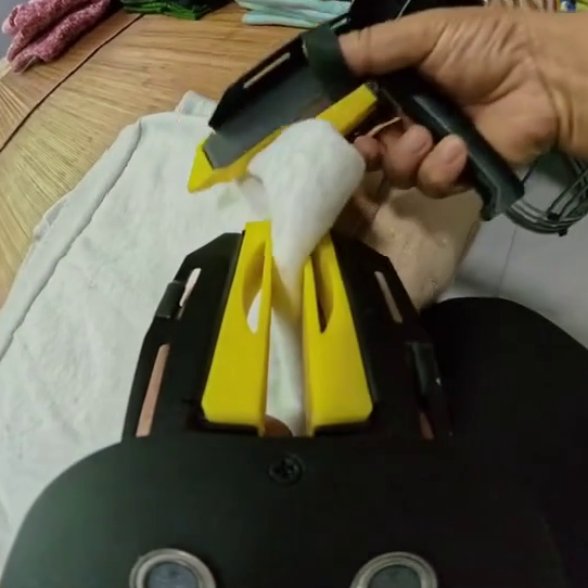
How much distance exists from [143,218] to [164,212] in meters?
0.032

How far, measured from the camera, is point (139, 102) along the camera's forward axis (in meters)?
0.477

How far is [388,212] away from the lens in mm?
316

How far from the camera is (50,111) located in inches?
21.40

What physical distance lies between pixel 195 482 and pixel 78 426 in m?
0.359

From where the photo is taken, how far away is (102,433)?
0.287 m

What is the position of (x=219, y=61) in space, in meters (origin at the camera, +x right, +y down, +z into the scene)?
(-0.144, -0.442, 0.466)

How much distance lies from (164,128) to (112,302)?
0.242 meters

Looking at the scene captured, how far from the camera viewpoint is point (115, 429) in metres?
0.286

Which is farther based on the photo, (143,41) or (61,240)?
(143,41)

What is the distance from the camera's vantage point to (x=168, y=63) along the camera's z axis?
49.8 cm

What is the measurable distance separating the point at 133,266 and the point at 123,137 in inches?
8.85

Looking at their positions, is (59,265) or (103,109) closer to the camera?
(59,265)

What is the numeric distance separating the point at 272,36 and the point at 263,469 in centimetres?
67.4

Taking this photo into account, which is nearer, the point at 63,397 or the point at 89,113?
the point at 63,397

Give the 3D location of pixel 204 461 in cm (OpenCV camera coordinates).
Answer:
(-1.7, 3.3, 5.4)

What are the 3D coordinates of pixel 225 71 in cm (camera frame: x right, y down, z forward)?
(-12.7, -40.3, 45.4)

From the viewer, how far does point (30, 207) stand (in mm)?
461

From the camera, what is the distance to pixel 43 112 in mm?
549

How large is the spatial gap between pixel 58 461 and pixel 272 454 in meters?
0.412

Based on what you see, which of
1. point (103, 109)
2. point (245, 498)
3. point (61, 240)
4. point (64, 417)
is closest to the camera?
point (245, 498)

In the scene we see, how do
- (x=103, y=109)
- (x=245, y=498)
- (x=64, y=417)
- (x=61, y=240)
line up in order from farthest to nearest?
(x=103, y=109)
(x=61, y=240)
(x=64, y=417)
(x=245, y=498)

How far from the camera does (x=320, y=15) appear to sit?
15.56 inches
